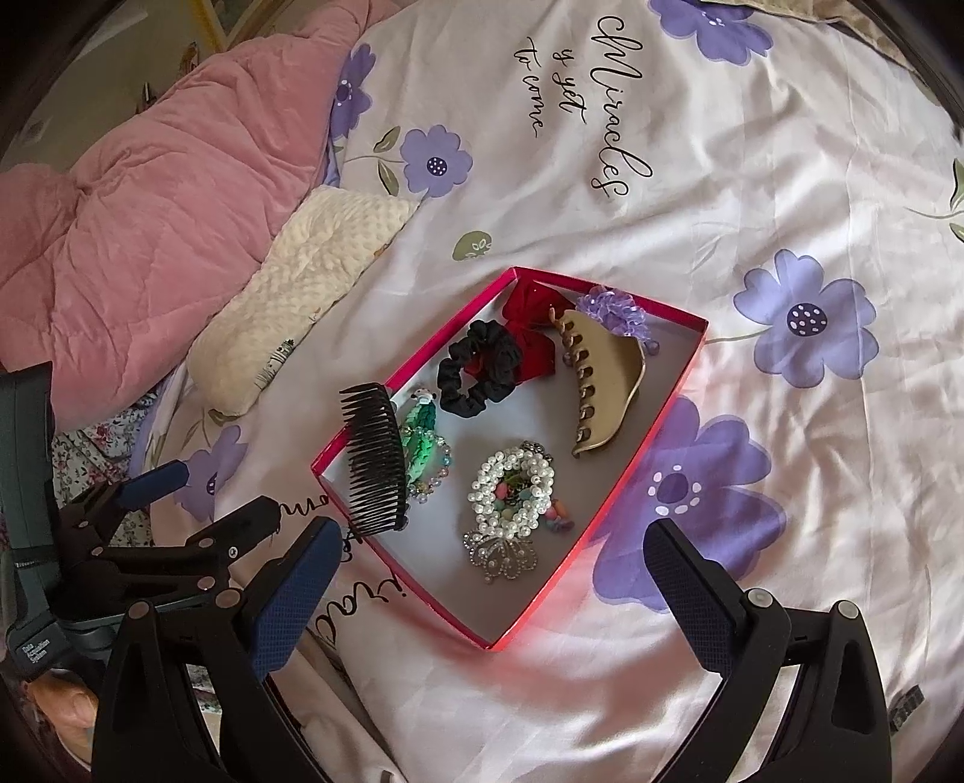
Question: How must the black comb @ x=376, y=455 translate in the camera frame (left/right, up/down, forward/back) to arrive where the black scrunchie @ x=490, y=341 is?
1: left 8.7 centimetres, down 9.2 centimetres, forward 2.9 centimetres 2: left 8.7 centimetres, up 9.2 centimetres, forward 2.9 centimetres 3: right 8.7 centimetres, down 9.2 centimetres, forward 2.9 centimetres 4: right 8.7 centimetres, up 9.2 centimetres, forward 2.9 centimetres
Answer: 4: right 8.7 centimetres, up 9.2 centimetres, forward 2.9 centimetres

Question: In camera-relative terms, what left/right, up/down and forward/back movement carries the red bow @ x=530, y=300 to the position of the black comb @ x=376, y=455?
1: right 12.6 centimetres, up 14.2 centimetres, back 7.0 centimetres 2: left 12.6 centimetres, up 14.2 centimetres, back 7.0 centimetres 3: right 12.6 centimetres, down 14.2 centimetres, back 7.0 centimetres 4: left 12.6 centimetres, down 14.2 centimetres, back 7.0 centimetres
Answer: 4: left 12.6 centimetres, down 14.2 centimetres, back 7.0 centimetres

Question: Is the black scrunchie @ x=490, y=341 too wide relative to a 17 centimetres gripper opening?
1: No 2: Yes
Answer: 1: No

